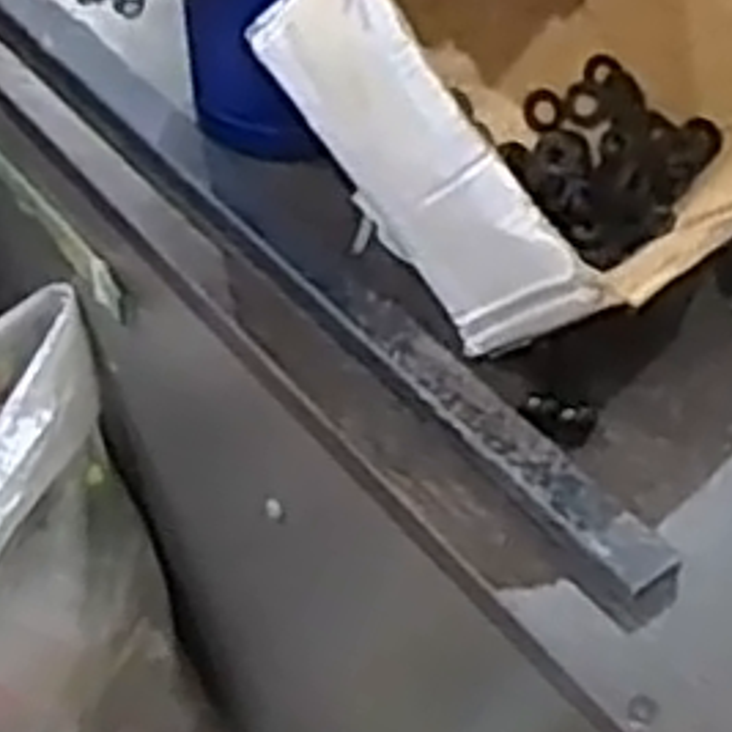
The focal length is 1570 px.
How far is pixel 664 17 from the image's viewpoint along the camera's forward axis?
0.563 m

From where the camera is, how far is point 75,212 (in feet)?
2.053

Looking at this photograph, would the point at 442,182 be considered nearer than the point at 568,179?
Yes

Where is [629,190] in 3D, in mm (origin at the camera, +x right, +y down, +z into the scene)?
(85, -57, 533)

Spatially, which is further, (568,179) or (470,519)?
(568,179)

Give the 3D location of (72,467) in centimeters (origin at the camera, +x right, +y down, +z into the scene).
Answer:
(-12.9, 4.5, 68.4)

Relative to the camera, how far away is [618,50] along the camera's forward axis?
0.572 metres

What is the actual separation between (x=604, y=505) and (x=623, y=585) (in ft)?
0.093

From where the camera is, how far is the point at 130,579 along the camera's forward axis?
0.722 m

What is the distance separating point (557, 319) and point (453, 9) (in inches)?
5.35

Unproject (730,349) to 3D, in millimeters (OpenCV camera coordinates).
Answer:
(118, -5, 527)

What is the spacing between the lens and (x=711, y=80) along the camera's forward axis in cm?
56.4

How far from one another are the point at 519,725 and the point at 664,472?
0.169 meters

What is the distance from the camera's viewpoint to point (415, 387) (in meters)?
0.505

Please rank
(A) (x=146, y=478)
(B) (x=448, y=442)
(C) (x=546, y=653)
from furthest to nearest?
(A) (x=146, y=478) > (B) (x=448, y=442) > (C) (x=546, y=653)

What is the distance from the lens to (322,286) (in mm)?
532

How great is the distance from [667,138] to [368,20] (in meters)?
0.154

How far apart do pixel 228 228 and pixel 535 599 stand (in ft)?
0.606

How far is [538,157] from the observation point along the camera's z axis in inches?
21.68

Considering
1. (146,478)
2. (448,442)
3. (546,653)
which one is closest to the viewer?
(546,653)

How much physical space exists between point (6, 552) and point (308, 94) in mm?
277

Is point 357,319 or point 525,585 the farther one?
point 357,319

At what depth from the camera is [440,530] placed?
1.582 ft
